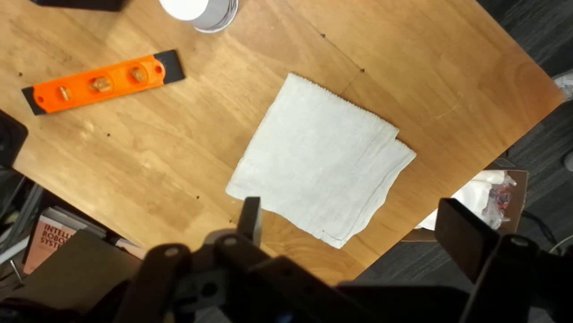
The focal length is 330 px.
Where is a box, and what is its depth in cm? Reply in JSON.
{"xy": [518, 202], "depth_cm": 110.2}
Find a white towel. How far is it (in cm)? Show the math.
Position in the image: (323, 162)
Opposite edges: (256, 131), (385, 197)
Apparent size = √((385 − 256)² + (197 − 131)²) = 145 px
Physical size ≈ 21.5 cm
Distance = focal length × physical size ÷ apparent size = 330 × 21.5 ÷ 145 = 48.9 cm
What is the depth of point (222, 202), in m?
0.53
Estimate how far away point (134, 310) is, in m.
0.08
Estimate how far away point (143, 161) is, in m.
0.51
